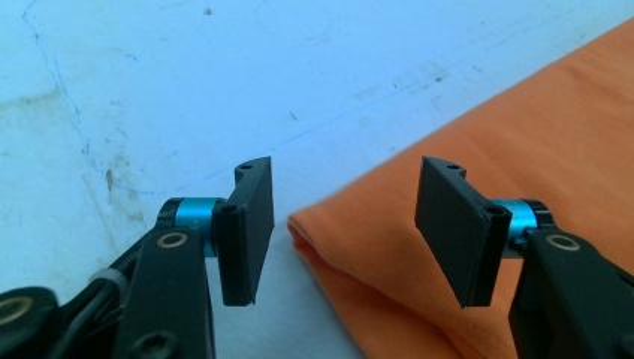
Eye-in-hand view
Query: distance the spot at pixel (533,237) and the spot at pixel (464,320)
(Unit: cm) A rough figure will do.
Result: About 4 cm.
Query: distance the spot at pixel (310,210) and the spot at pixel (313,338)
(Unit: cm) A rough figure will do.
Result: About 5 cm.
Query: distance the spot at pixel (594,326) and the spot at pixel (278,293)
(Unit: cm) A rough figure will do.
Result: About 9 cm.
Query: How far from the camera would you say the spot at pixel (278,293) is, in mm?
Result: 119 mm, roughly.
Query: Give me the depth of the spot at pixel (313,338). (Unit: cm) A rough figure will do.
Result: I'd say 11 cm.
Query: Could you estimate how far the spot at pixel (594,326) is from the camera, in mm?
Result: About 50 mm.
